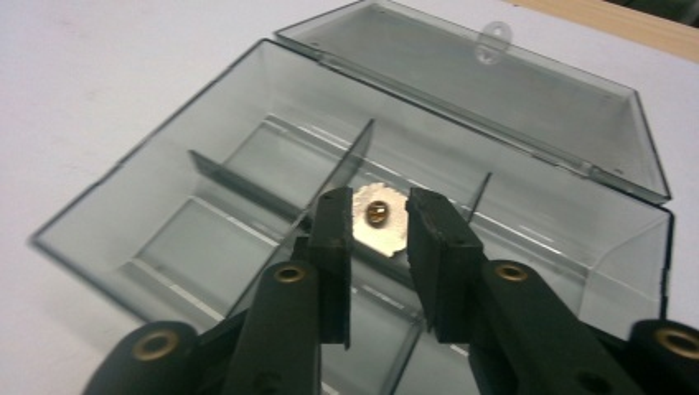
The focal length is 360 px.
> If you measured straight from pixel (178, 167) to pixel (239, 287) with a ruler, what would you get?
60 millimetres
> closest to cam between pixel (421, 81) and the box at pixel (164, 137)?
the box at pixel (164, 137)
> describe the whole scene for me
A transparent plastic case with several compartments sits on a white surface, its hinged lid swung back. In front of it, two dark gripper fingers with brass-coloured rings close around a small pale piece with a shiny brass-like middle. A strip of light wood shows at the top right corner.
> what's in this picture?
A black gripper is holding a small pale disc-like piece with a brass-coloured centre over a clear divided plastic case on a white surface.
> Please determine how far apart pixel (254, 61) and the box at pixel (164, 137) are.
58 millimetres
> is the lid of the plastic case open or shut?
Open
